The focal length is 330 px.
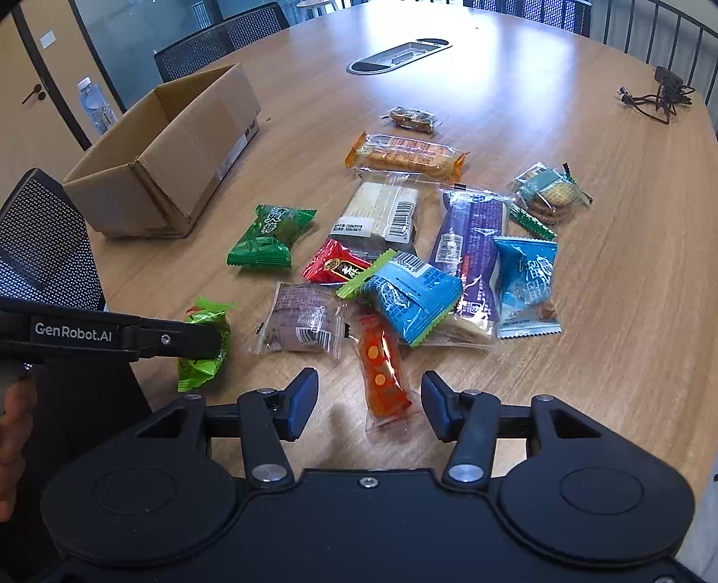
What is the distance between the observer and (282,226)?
9.55 inches

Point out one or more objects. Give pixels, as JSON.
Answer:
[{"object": "small orange clear-ended snack pouch", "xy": [382, 372]}]

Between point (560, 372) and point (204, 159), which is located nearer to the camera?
point (560, 372)

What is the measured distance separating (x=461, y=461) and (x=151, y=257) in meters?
0.338

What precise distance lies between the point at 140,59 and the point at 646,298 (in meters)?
2.415

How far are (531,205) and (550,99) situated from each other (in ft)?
0.873

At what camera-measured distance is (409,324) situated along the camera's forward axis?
0.561 ft

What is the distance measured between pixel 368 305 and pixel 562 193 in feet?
0.614

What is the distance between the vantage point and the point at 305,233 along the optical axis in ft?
0.889

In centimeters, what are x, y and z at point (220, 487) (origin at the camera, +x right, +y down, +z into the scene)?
(-2.7, 3.4, 4.9)

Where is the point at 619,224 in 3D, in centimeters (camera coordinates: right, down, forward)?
(22.7, -6.6, 23.6)

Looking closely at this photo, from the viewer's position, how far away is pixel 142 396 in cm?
21.0

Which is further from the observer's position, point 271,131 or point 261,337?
point 271,131

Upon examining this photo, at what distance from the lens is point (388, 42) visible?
547 mm

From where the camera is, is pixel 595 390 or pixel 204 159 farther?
pixel 204 159

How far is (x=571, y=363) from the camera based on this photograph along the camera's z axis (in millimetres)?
184

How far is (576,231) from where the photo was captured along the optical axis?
238 mm

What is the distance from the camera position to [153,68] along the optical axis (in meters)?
1.392
